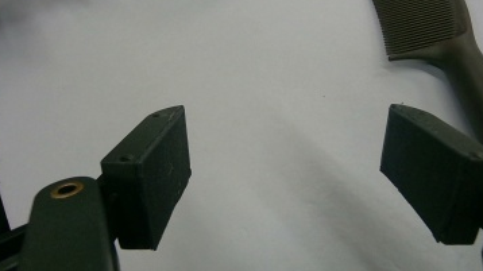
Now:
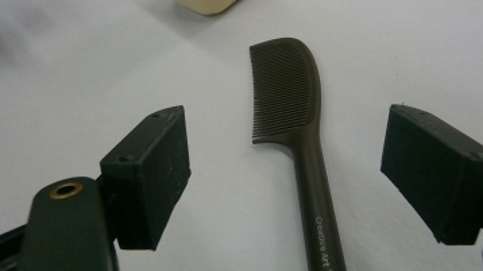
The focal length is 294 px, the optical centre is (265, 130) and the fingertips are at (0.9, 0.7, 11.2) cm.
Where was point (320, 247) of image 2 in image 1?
out of view
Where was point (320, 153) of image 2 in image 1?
out of view
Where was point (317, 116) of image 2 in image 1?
[470, 27]
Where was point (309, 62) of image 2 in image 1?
out of view
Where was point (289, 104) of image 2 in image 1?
[427, 19]
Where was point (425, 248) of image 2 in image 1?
out of view
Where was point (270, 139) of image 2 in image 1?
[411, 55]
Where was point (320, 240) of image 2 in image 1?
out of view
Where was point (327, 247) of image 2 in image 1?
out of view
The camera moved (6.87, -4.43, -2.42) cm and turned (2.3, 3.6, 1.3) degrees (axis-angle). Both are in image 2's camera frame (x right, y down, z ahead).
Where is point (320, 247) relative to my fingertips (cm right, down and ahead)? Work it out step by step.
In image 1: out of view, so can't triangulate
Estimated depth ≈ 14.4 cm
Right of the camera = (x - centre x) × depth / focal length = (320 - 265) × 14.4 / 294 = 2.7 cm
Down from the camera = (y - centre y) × depth / focal length = (247 - 130) × 14.4 / 294 = 5.7 cm
Offset = (right, down, depth) - fingertips = (2.7, 5.7, 14.4) - (0.9, 0.7, 11.2) = (1.8, 5.0, 3.2) cm
Between the fingers? no
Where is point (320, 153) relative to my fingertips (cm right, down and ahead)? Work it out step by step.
In image 1: out of view, so can't triangulate
Estimated depth ≈ 18.2 cm
Right of the camera = (x - centre x) × depth / focal length = (320 - 265) × 18.2 / 294 = 3.4 cm
Down from the camera = (y - centre y) × depth / focal length = (153 - 130) × 18.2 / 294 = 1.4 cm
Offset = (right, down, depth) - fingertips = (3.4, 1.4, 18.2) - (0.9, 0.7, 11.2) = (2.5, 0.7, 7.0) cm
Between the fingers? no
